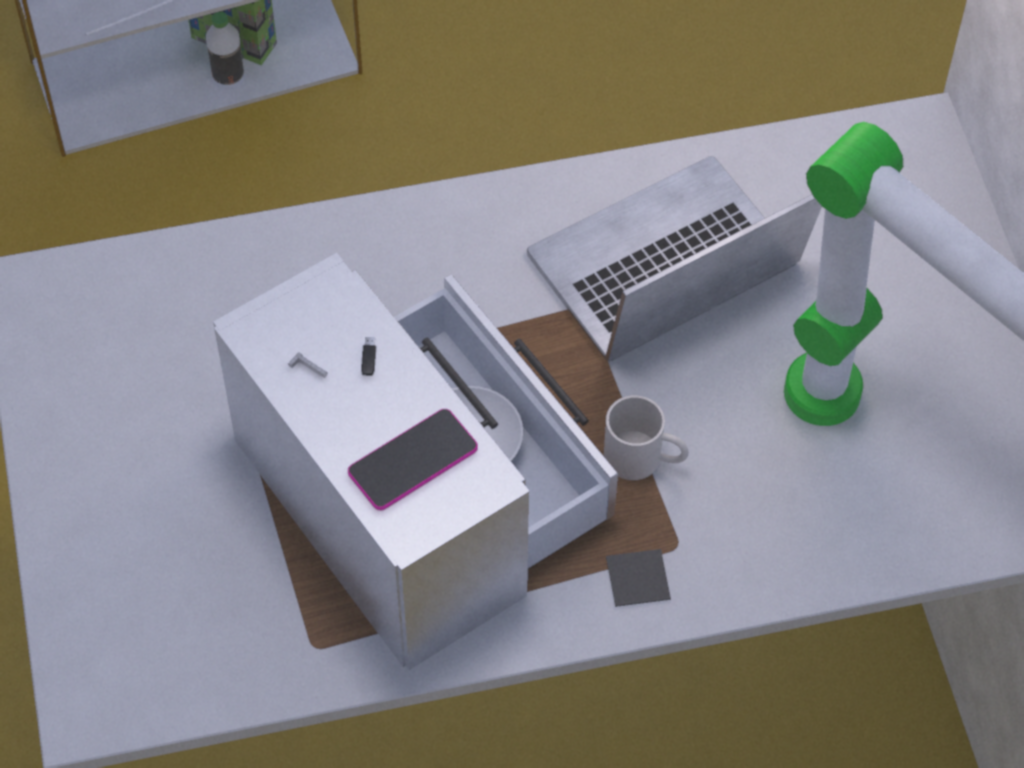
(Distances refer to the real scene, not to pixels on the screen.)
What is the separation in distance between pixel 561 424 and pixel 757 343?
1.146 ft

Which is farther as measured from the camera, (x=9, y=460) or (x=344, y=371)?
(x=9, y=460)

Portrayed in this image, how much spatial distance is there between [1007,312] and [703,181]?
72.7cm

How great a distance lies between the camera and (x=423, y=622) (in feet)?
9.271

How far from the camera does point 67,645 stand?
2923 millimetres

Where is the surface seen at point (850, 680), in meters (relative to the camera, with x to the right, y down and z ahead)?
(0.563, 0.493, 3.936)

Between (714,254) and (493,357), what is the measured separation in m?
0.311

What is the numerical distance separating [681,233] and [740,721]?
101.6cm

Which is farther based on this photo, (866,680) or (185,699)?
(866,680)

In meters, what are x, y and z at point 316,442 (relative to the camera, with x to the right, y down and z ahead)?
(-0.228, 0.068, 2.766)

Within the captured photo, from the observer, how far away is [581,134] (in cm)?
453.6

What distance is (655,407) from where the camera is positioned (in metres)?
3.010

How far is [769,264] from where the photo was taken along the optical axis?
316.3 centimetres

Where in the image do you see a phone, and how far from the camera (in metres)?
(412, 459), 2.745 metres

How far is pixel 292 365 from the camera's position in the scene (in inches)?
110.78

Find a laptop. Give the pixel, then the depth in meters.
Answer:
[661,241], 3.232 meters

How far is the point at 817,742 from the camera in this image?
152.64 inches

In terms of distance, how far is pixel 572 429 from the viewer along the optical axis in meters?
2.944

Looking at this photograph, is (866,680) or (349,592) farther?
(866,680)
